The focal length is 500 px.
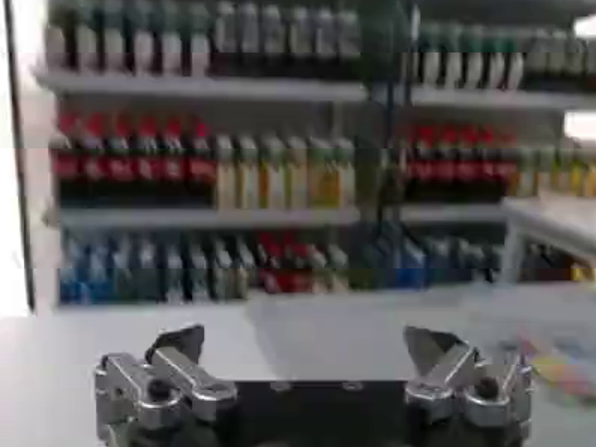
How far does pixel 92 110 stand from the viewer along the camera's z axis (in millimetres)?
1245

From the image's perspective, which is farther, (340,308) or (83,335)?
(340,308)

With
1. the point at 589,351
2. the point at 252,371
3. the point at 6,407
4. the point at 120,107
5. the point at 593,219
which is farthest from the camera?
the point at 120,107

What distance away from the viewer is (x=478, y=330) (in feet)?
1.815

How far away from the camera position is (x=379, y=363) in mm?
478

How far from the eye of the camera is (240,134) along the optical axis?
4.564ft

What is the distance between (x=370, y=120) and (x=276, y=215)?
0.359m

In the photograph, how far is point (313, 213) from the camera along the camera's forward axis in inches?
54.65

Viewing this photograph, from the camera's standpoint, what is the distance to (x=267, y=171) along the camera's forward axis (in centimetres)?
135.7

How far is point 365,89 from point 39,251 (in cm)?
103.8

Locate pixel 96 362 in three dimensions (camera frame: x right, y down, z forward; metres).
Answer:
(-0.181, 0.125, 0.441)

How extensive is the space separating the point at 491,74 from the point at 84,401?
147.8cm

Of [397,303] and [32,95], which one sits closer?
[397,303]

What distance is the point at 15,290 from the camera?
1.918m

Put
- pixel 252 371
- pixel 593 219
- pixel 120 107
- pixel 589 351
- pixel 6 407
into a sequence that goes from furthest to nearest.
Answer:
1. pixel 120 107
2. pixel 593 219
3. pixel 589 351
4. pixel 252 371
5. pixel 6 407

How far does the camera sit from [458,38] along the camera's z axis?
1482 millimetres

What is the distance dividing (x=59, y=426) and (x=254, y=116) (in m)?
1.125

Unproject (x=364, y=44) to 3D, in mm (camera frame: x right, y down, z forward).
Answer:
(175, -477, 1314)

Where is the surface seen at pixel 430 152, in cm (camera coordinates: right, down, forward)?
(38.7, -21.0, 146.7)

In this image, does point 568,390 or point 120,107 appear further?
point 120,107

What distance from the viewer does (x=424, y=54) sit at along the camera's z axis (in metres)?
1.445

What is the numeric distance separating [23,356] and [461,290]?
1.659ft

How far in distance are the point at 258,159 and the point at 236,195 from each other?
117 millimetres
